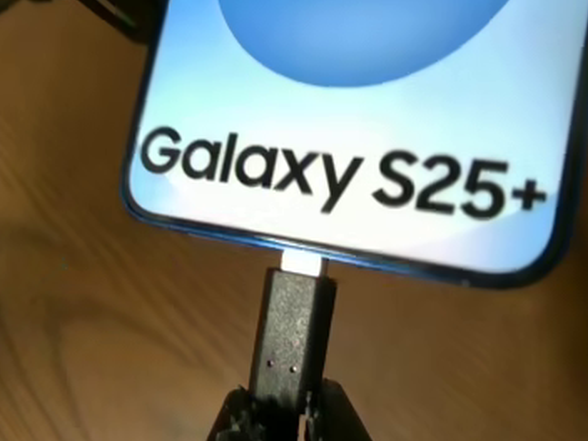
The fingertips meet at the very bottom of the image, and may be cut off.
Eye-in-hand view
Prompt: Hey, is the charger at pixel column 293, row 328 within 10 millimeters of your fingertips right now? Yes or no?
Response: No

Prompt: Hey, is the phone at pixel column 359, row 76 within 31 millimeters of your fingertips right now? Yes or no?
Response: No

